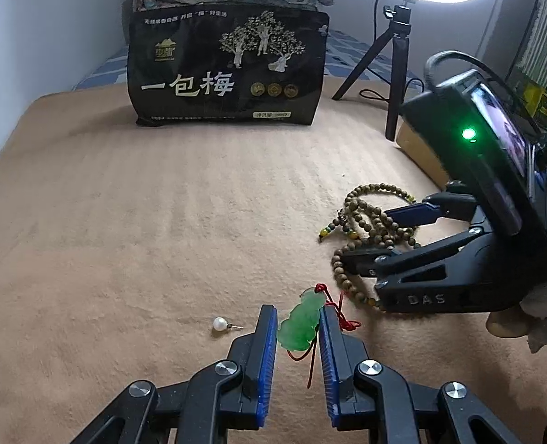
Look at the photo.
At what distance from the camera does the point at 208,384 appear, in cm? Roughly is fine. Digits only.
7

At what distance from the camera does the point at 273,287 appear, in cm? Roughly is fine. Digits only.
19

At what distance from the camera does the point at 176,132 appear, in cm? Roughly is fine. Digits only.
31

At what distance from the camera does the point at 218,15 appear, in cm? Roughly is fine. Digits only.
25

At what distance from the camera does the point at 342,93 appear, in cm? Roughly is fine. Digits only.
44

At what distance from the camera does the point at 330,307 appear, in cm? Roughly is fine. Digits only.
11

